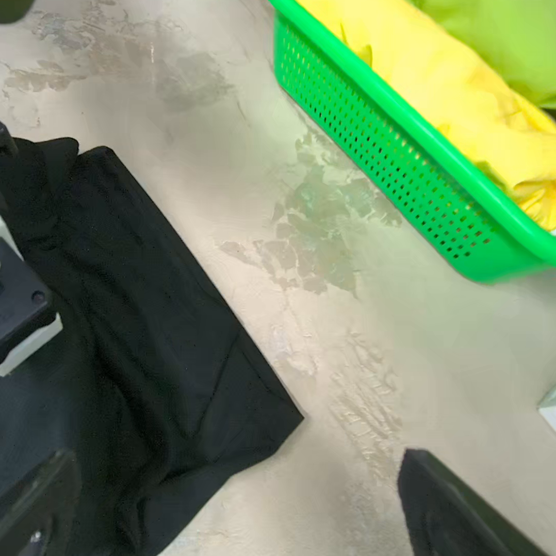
distance from fingertips to the black fabric at (x=154, y=390)?
[A] 86 millimeters
[B] 270 millimeters
[C] 49 millimeters
[D] 153 millimeters
D
left or right of the gripper, the green tray at (x=491, y=242)?
[A] left
[B] right
B
Estimate the sideways and vertical offset of the yellow cloth at (x=501, y=132) from the gripper's line of sight.
[A] right: 167 millimeters; up: 65 millimeters
[B] left: 167 millimeters; down: 65 millimeters
[C] right: 167 millimeters; down: 65 millimeters
[D] left: 167 millimeters; up: 65 millimeters
A
